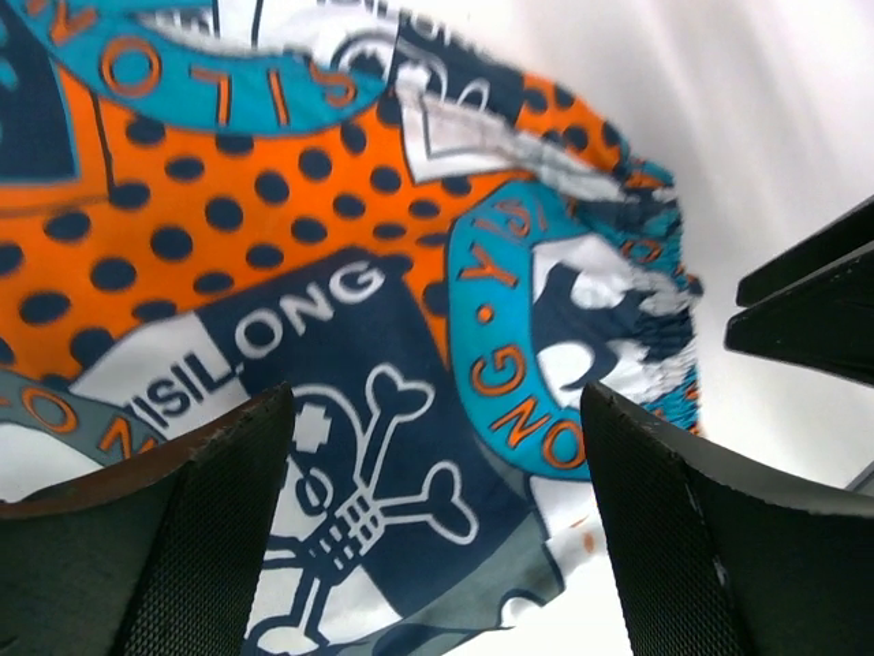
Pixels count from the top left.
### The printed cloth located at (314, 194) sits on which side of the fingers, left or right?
left

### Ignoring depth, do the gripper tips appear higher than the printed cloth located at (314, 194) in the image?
no

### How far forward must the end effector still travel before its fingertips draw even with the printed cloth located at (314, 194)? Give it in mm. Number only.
77

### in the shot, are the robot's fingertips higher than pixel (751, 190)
no

